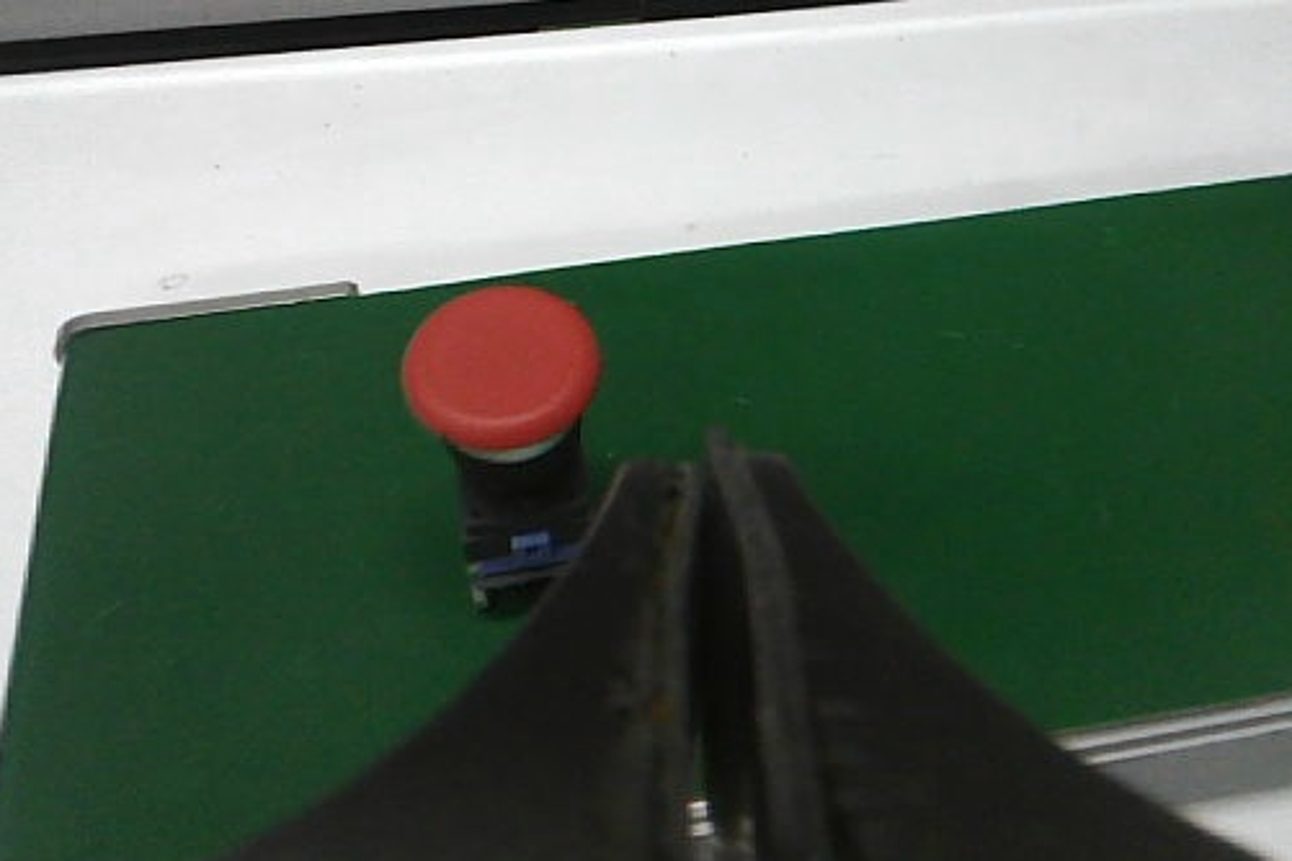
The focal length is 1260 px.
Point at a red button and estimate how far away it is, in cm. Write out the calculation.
Position in the image: (501, 367)
Opposite edges: (403, 368), (599, 368)
Apparent size = 599 − 403 = 196 px
Actual size ≈ 3.7 cm
Distance = focal length × actual size / apparent size = 1260 × 3.7 / 196 = 23.8 cm
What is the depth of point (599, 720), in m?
0.073
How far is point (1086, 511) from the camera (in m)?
0.309
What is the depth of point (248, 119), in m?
0.490
